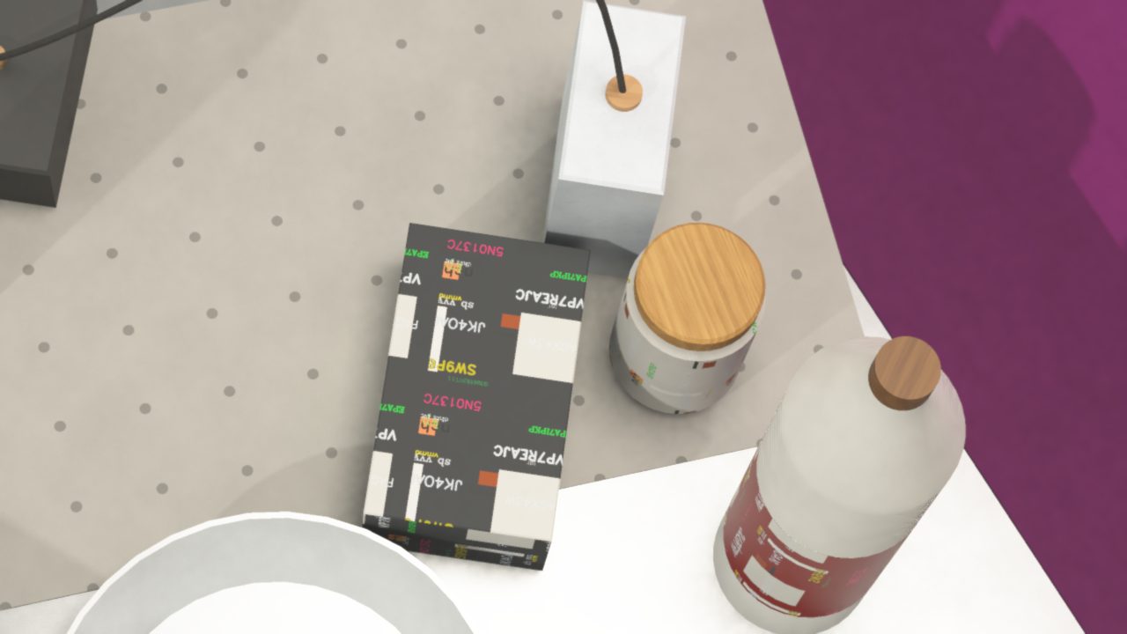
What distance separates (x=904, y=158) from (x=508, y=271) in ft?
1.708

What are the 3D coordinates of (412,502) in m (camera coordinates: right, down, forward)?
(-0.079, 0.097, 1.486)

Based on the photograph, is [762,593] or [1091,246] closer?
[762,593]

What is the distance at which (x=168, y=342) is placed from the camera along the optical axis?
1567 millimetres

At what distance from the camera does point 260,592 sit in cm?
151.9

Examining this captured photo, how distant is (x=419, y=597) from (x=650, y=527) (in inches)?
5.52

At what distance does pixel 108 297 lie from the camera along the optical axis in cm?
157.3

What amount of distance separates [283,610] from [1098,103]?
56.9cm

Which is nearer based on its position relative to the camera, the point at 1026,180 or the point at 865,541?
the point at 865,541

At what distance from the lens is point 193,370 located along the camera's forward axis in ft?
5.126

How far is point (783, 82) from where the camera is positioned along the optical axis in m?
1.658

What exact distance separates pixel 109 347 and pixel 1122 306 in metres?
0.639

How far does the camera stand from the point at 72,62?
5.150 feet

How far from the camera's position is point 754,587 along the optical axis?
1.494m

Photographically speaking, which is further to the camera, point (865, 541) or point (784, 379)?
point (784, 379)

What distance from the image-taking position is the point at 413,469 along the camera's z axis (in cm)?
149.2

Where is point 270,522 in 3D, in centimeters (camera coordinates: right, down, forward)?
(-15.4, 10.8, 149.4)

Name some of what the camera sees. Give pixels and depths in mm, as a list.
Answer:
- bottle (838, 482): 1318 mm
- jar (688, 318): 1479 mm
